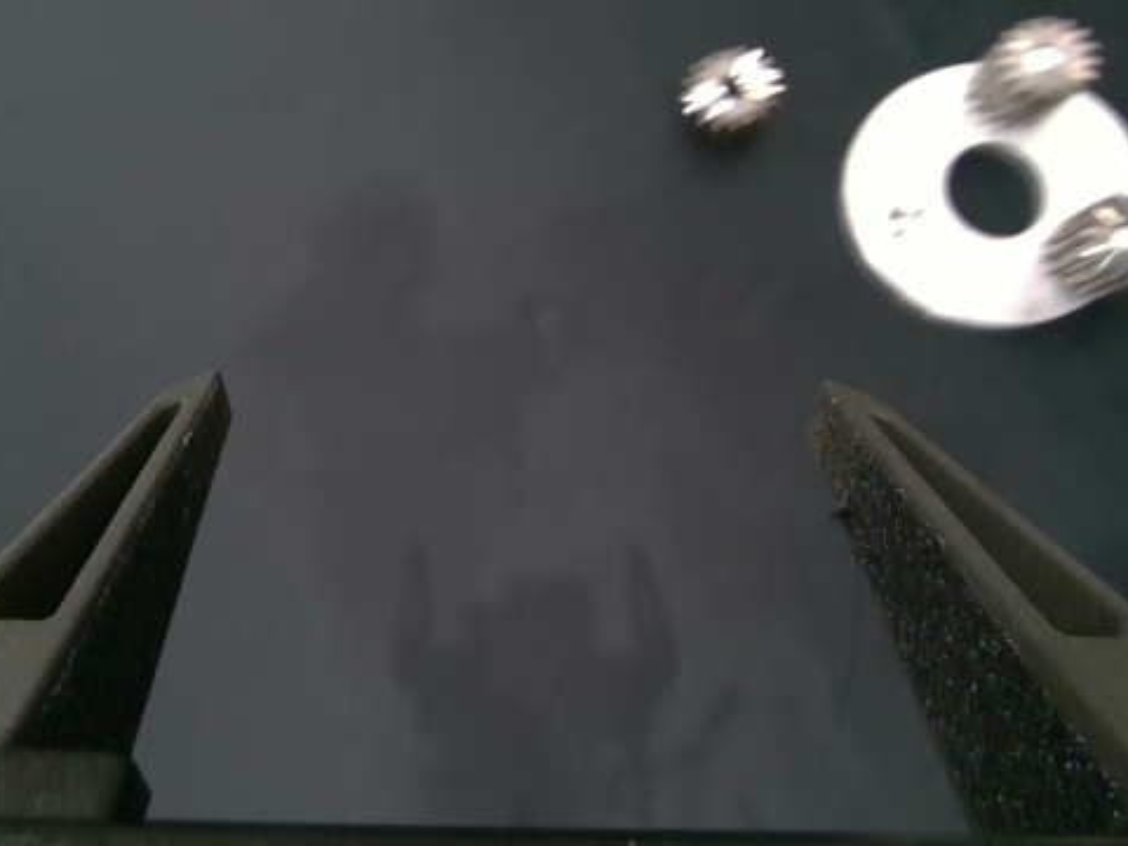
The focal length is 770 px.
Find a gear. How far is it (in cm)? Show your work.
Location: (734, 85)
Endpoints: (685, 89), (783, 89)
Apparent size = 783 − 685 = 98 px
True size ≈ 4.7 cm
Distance from the camera = focal length × true size / apparent size = 770 × 4.7 / 98 = 36.9 cm
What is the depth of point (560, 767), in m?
0.356
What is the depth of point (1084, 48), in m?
0.348
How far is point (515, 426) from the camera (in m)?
0.380
